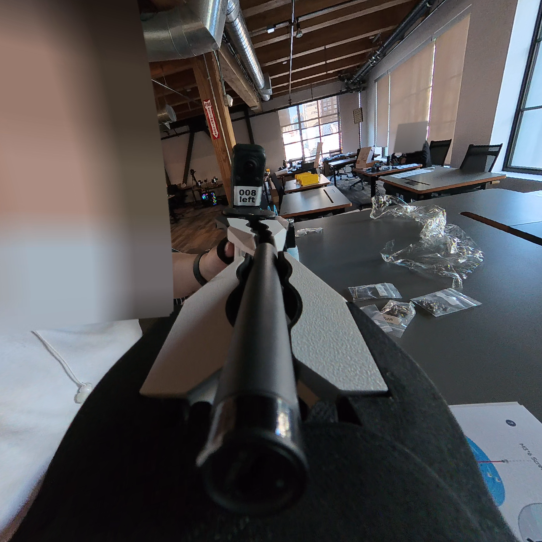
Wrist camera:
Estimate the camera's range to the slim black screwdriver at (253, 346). 0.05 m
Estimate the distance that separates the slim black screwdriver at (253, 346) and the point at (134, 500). 0.03 m
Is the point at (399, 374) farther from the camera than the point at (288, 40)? no
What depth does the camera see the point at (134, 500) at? 0.04 m
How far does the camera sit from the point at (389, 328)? 0.27 m
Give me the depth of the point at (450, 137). 5.01 m
